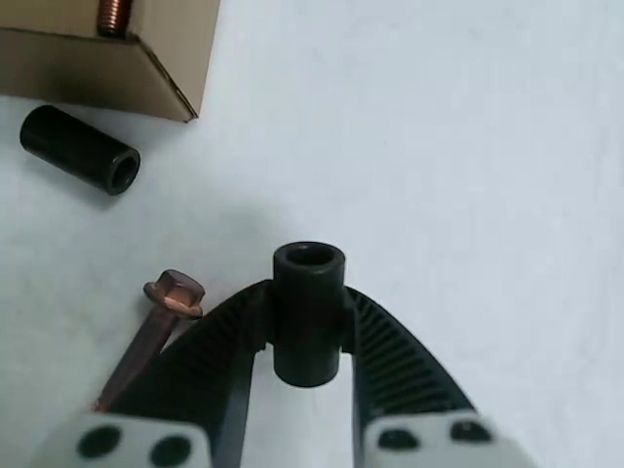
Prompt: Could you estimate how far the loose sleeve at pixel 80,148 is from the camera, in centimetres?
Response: 14.9 cm.

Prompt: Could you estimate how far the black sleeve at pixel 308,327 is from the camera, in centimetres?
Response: 12.5 cm.

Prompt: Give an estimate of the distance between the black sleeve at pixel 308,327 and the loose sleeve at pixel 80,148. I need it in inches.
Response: 3.9 in.

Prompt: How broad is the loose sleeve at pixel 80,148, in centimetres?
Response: 1.8 cm.

